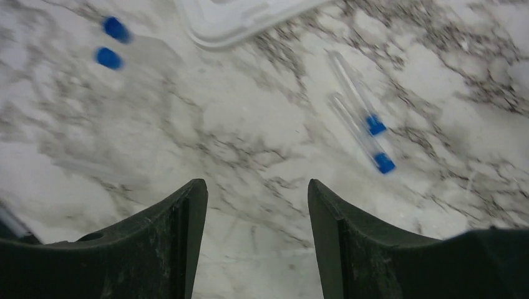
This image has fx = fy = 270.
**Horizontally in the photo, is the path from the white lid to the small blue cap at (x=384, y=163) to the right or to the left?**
Right.

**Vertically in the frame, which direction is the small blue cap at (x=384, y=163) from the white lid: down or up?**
Down.

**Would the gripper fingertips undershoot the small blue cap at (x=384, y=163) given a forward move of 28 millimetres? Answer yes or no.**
Yes.

